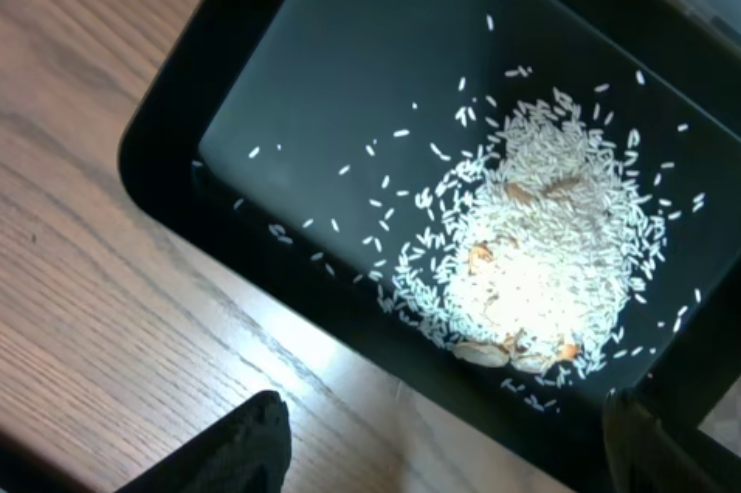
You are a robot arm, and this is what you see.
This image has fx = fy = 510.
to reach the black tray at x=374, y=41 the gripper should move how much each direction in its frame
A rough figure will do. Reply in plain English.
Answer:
Seen from the gripper's frame, the fingertips reach the black tray at x=374, y=41 by moving 3 cm to the left, 5 cm up and 18 cm forward.
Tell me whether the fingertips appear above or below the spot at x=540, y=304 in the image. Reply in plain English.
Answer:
In the image, the fingertips are below the spot at x=540, y=304.
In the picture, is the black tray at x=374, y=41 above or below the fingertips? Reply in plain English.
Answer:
In the picture, the black tray at x=374, y=41 is above the fingertips.
